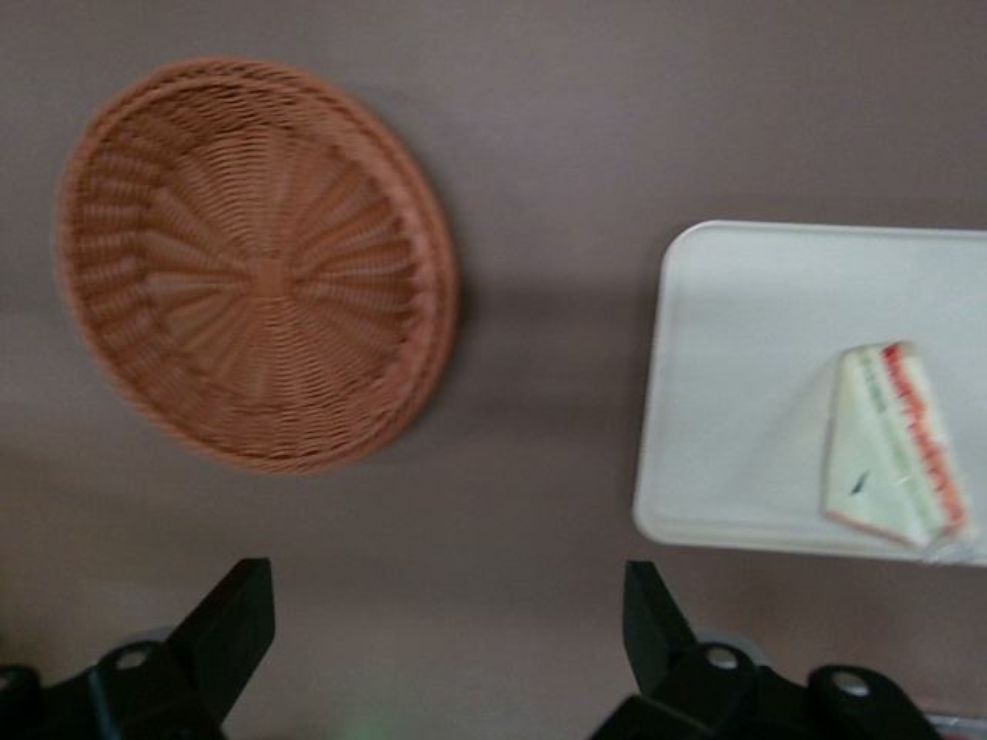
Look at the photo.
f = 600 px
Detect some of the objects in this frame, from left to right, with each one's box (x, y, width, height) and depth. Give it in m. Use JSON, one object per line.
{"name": "brown wicker basket", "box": [59, 59, 397, 414], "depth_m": 0.456}
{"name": "white tray", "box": [634, 222, 353, 338], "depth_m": 0.448}

